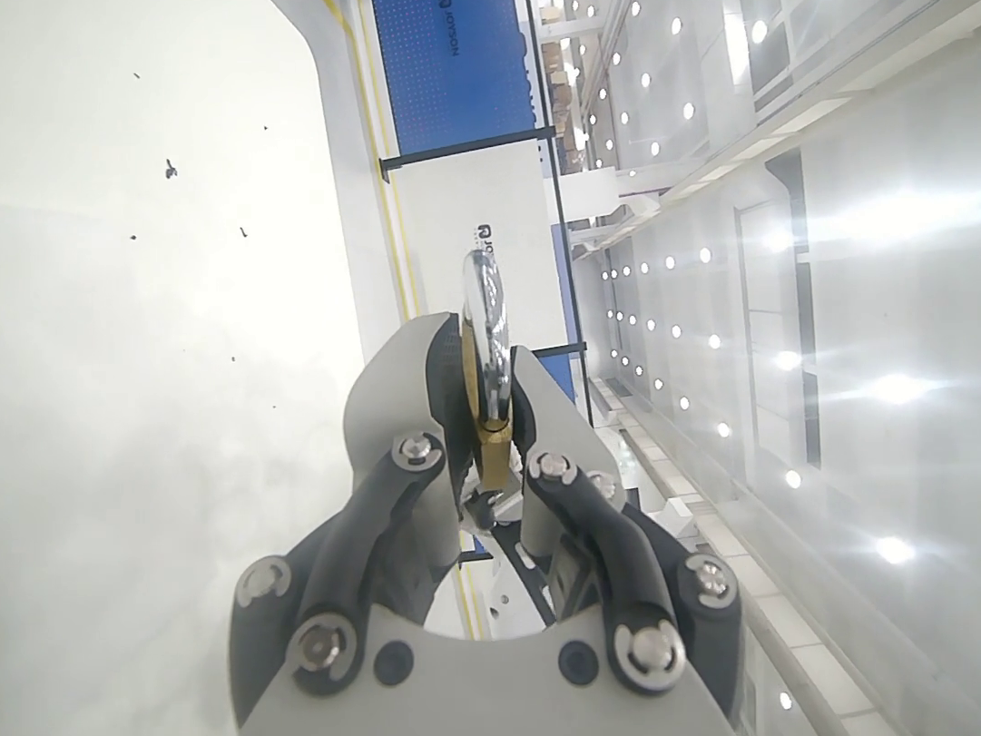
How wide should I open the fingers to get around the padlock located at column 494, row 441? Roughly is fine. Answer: 12 millimeters
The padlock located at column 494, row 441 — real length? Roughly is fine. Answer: 67 millimeters
